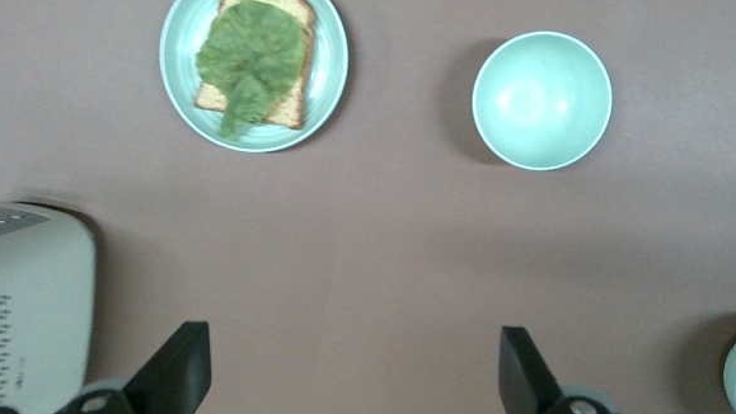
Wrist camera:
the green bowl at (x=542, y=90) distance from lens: 519 mm
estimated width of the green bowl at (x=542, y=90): 134 mm
